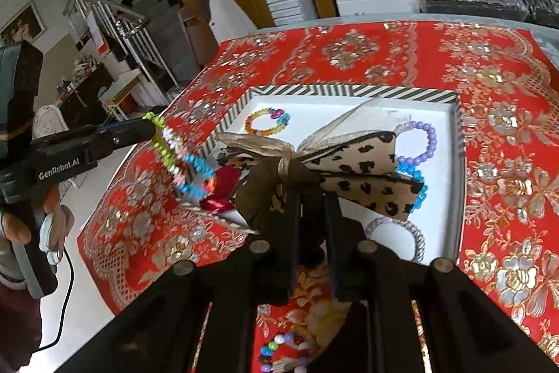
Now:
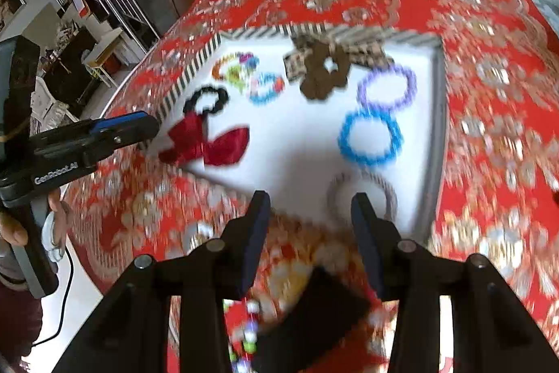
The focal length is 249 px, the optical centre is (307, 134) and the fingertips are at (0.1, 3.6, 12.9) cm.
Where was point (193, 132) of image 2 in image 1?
[231, 183]
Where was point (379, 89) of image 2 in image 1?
[403, 146]
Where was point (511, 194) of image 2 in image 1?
[523, 227]
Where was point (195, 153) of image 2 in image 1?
[234, 203]
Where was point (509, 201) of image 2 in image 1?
[522, 233]
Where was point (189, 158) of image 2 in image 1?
[228, 208]
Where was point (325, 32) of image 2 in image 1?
[351, 91]
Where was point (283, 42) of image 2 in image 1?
[312, 100]
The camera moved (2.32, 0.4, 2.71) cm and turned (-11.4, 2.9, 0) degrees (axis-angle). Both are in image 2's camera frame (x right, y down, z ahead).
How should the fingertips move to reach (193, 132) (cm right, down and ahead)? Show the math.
In image 1: (231, 183)
Lens distortion: too large to triangulate
Depth ~ 26.3 cm
Right of the camera ~ -13.1 cm
Down from the camera ~ -0.2 cm
From the fingertips = (right, down, depth) - fingertips = (-13.1, -0.2, 26.3) - (0.1, 3.6, 12.9) = (-13.2, -3.8, 13.4) cm
Between the fingers? no
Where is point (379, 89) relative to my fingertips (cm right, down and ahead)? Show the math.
In image 1: (403, 146)
Lens distortion: too large to triangulate
Depth ~ 25.9 cm
Right of the camera ~ 7.7 cm
Down from the camera ~ -4.9 cm
From the fingertips = (right, down, depth) - fingertips = (7.7, -4.9, 25.9) - (0.1, 3.6, 12.9) = (7.6, -8.5, 13.0) cm
Between the fingers? no
